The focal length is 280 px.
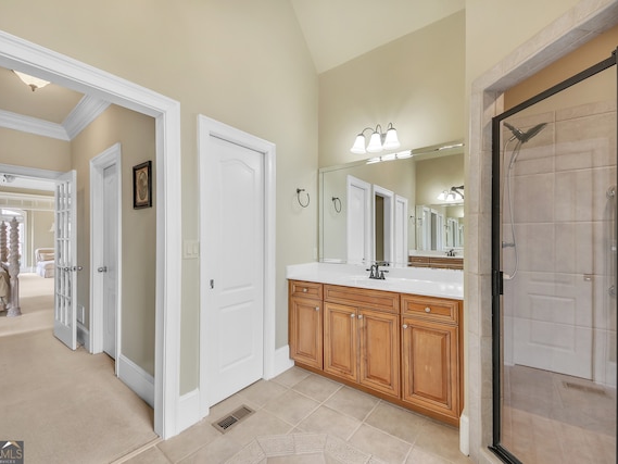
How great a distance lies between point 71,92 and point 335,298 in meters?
3.34

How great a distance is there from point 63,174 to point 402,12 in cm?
426

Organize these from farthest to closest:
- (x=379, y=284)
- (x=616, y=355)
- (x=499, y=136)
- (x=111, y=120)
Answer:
(x=111, y=120) > (x=379, y=284) > (x=499, y=136) > (x=616, y=355)

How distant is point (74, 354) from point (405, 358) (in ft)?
11.4

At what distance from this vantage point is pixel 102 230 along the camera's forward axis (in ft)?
10.0

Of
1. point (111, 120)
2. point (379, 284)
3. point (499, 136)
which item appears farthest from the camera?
point (111, 120)

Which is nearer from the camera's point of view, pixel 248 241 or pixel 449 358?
pixel 449 358

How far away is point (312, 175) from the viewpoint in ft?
10.4

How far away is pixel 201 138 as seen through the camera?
1990 mm

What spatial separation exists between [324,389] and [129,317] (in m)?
1.79

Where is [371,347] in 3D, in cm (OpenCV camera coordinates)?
(50, 91, 226)

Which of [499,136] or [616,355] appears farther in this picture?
[499,136]

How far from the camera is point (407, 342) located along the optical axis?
6.78 feet

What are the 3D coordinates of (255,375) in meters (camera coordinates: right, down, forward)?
(-0.48, 1.28, 2.51)

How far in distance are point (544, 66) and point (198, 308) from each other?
7.97 feet

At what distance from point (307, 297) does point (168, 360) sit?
1262mm

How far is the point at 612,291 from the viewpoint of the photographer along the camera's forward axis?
1.41 meters

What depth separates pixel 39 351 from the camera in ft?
10.3

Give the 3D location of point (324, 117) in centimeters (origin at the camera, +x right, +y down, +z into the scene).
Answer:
(17, -130, 324)

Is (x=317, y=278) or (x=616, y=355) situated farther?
(x=317, y=278)

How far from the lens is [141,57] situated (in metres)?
1.70

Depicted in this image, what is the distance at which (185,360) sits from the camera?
75.8 inches

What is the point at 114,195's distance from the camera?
2.90 meters
